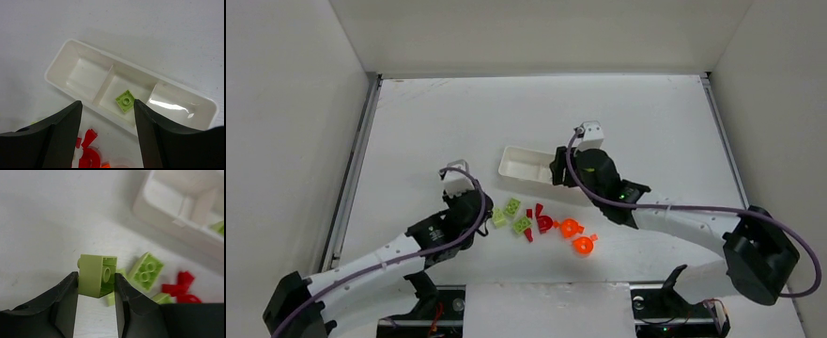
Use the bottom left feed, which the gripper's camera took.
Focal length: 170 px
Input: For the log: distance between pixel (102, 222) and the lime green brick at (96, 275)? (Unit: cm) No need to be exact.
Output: roughly 13cm
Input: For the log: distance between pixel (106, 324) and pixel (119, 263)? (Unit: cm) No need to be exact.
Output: roughly 9cm
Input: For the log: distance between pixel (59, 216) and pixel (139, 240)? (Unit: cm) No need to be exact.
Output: roughly 12cm
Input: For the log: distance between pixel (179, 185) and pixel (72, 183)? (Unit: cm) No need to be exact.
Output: roughly 17cm
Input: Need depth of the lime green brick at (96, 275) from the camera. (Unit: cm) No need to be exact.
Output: roughly 13cm
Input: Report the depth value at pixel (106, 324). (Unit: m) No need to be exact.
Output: roughly 0.23m
